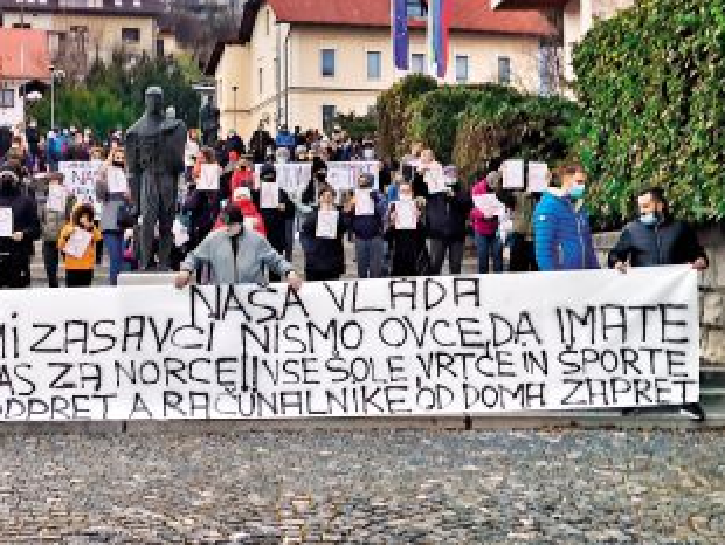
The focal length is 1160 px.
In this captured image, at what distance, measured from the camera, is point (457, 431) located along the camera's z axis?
990cm

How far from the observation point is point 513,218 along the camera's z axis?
1713 cm

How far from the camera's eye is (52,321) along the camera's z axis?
9.80m

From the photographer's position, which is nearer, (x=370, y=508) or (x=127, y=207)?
(x=370, y=508)

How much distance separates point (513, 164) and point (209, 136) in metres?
16.0

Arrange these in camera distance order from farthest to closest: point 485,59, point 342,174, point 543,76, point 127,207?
point 485,59
point 543,76
point 342,174
point 127,207

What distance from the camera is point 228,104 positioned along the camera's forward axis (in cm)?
7789

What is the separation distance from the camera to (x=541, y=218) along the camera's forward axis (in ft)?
39.8

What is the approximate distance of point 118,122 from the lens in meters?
61.1

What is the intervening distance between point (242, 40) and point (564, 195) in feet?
218

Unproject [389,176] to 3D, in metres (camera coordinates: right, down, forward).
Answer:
(0.45, -1.66, 20.16)

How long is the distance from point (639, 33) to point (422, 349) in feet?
14.4

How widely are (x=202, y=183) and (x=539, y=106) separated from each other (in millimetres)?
6285

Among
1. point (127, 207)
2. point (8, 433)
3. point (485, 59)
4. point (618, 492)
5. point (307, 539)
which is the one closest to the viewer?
point (307, 539)

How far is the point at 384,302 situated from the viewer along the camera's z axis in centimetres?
1000

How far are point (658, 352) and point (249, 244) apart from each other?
357 cm

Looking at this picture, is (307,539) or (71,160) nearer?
(307,539)

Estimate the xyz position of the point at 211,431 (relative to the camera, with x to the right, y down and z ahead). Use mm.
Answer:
(-1274, 1340, 9803)

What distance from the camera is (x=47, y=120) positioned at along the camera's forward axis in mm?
61720

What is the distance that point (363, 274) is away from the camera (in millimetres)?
14702

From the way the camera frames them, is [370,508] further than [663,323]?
No

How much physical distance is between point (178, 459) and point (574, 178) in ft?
20.1

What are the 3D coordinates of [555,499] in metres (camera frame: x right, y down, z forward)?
(1.18, 1.40, 7.47)
